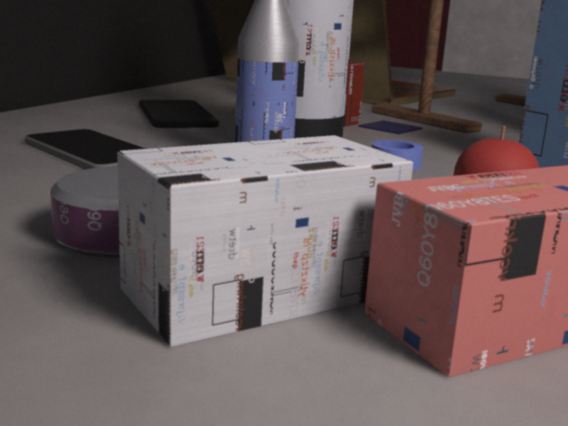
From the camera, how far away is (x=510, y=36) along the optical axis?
208.8 cm

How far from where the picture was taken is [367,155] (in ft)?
1.12

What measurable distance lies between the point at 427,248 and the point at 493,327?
0.04 meters

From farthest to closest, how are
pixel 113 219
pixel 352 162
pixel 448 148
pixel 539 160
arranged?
pixel 448 148 > pixel 539 160 > pixel 113 219 > pixel 352 162

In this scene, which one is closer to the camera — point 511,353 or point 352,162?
point 511,353

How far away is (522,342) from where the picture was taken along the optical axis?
297 millimetres

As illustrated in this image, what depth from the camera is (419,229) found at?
289mm

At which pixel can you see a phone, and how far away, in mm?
[177, 113], 806 mm

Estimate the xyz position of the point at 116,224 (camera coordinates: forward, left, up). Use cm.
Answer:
(37.8, 9.3, -0.7)

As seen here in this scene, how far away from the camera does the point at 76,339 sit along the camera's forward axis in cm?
29.7

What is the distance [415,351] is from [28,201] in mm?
308

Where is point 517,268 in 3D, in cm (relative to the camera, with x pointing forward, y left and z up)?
(28.1, -9.7, -2.3)

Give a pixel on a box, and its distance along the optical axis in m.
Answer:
[247, 231], 0.297 m

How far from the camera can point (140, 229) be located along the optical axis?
0.31 metres

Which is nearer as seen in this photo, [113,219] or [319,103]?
[113,219]

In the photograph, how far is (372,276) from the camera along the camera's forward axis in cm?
32.4

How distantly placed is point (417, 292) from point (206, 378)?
3.83 inches

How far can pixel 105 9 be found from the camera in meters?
0.96

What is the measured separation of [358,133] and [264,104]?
0.794 ft
